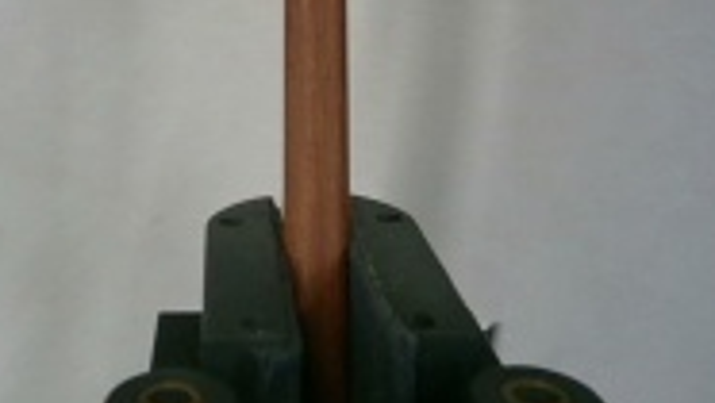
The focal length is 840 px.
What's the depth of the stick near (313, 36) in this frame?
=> 3.8 in.
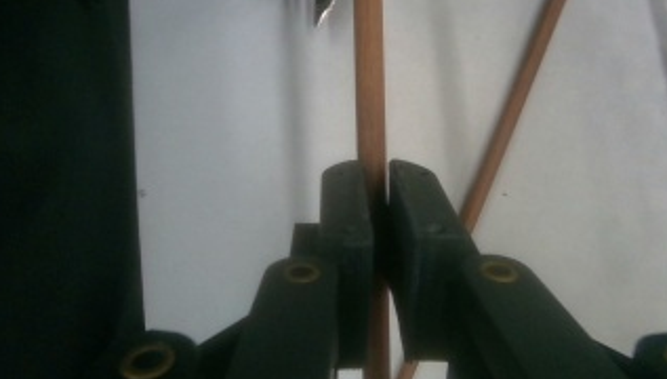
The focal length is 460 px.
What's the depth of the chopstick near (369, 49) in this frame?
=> 3.5 in.
